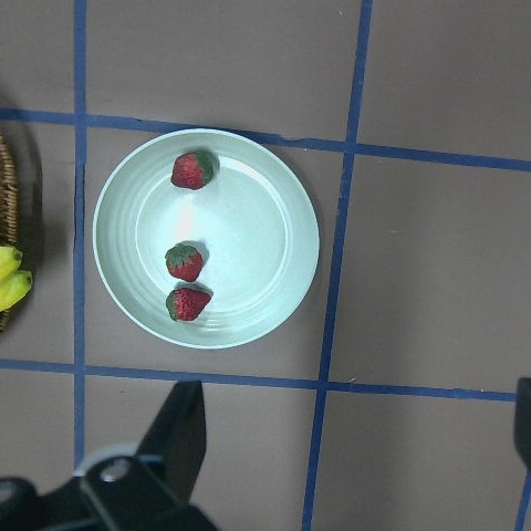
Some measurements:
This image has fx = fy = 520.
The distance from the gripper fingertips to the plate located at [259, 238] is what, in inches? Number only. 13.0
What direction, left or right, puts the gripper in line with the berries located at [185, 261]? left
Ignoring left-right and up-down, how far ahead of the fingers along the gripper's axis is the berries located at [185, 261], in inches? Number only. 11.7
